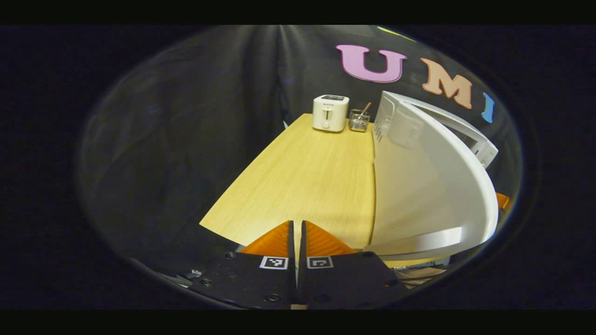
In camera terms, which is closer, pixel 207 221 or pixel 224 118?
pixel 207 221

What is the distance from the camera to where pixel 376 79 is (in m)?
0.476

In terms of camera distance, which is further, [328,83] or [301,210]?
[328,83]

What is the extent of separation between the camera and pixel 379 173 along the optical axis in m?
0.328

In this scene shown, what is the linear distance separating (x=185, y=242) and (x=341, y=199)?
543mm

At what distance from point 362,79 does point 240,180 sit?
0.682 meters

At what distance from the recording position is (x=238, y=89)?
1.336 feet

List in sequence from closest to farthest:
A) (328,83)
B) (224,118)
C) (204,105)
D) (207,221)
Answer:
(207,221) → (204,105) → (224,118) → (328,83)

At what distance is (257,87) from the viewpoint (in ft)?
1.665

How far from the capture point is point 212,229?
0.253m

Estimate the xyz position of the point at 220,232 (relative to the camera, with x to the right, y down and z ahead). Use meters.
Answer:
(-0.157, 0.145, 0.249)

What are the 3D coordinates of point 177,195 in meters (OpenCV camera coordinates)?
(-0.351, 0.084, 0.322)

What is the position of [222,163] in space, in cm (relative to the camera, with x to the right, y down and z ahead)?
(-26.5, -2.8, 47.4)

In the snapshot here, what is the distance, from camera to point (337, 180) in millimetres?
365

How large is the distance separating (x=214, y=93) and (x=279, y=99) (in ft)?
1.371

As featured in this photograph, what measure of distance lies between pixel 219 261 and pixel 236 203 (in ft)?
0.858

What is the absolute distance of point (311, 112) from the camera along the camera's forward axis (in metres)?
0.711

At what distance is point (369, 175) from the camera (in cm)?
37.5

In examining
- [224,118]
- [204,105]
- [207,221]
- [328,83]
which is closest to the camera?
[207,221]

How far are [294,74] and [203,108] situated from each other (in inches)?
18.79

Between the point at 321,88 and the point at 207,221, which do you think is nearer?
the point at 207,221

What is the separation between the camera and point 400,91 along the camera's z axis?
0.462 metres

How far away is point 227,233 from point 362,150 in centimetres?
47.4
